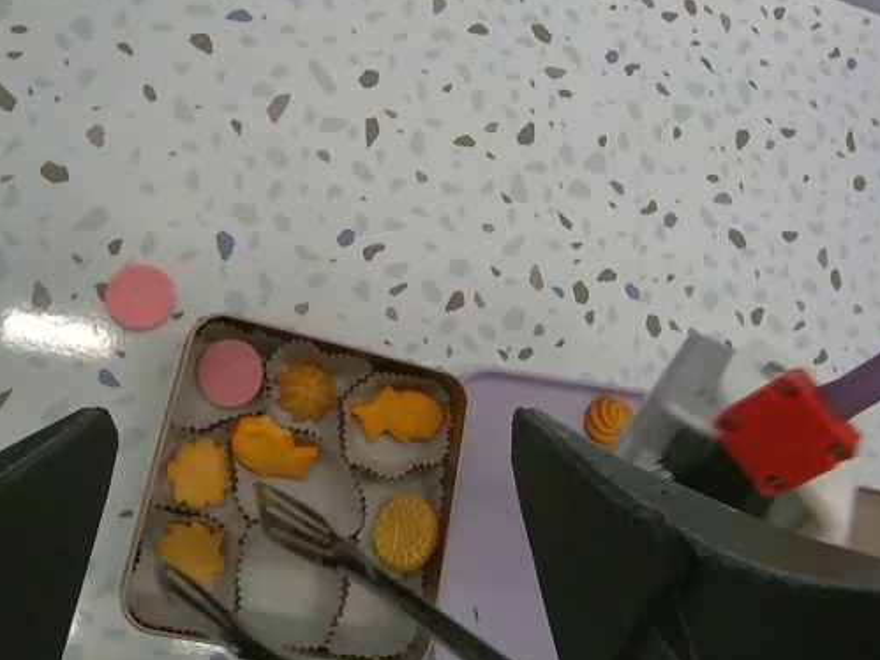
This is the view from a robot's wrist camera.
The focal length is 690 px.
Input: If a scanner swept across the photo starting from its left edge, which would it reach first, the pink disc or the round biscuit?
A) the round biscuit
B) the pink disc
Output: B
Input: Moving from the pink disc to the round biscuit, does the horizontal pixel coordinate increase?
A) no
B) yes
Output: B
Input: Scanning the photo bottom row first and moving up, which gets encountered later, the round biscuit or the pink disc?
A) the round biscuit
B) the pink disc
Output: B
